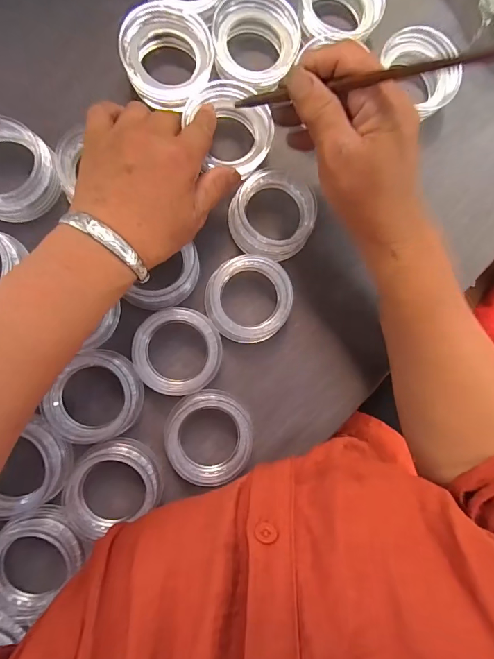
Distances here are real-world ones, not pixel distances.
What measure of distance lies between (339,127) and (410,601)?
9.59 inches

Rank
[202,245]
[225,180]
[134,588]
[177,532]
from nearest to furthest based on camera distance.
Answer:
[134,588], [177,532], [225,180], [202,245]

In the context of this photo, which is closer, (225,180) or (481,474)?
(481,474)

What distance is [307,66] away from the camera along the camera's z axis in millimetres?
236

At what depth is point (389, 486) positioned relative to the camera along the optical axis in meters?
0.242

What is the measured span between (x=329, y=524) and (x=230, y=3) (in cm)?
36.8

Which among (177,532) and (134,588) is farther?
(177,532)

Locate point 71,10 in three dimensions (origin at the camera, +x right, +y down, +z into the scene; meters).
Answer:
(-0.142, -0.258, 0.324)

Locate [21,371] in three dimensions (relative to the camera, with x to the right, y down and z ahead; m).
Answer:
(-0.117, 0.022, 0.208)

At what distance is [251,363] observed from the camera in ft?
1.068

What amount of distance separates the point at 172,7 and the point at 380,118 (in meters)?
0.198

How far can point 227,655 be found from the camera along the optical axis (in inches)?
6.80

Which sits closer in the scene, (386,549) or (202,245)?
(386,549)

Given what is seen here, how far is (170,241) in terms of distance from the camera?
0.252m

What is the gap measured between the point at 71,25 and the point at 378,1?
0.814 feet

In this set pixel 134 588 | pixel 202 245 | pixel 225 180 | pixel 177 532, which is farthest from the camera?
pixel 202 245

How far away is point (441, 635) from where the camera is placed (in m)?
0.165

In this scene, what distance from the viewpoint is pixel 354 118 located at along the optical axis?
232 mm

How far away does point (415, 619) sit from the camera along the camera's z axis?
0.173 metres

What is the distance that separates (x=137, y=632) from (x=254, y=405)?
17.4 centimetres

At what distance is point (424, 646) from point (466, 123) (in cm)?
39.1

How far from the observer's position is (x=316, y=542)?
21.6 cm

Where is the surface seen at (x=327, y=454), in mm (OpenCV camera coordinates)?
(53, 82, 263)
